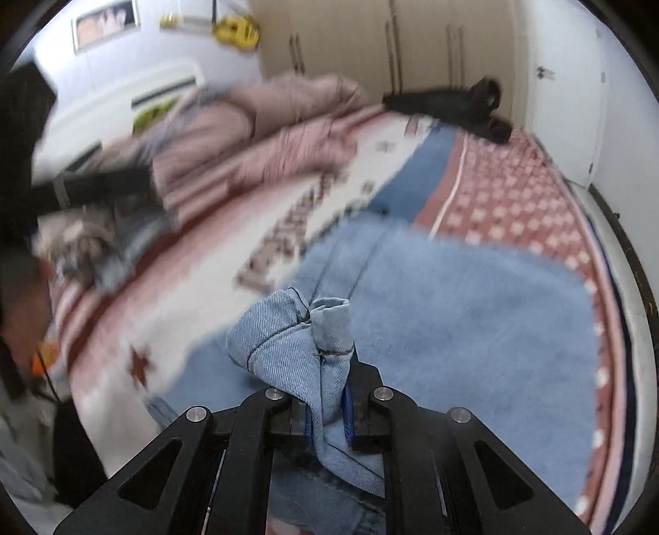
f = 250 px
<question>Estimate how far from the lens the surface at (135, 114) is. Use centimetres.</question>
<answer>97.0 cm</answer>
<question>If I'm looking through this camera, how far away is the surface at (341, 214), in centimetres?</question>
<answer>34.2 cm</answer>
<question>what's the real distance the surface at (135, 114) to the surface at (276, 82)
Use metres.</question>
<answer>1.016 m</answer>
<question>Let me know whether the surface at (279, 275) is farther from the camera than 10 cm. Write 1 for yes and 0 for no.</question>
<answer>1</answer>
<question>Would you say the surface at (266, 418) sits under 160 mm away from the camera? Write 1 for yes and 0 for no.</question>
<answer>1</answer>
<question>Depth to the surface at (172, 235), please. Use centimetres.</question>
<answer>38.1 cm</answer>
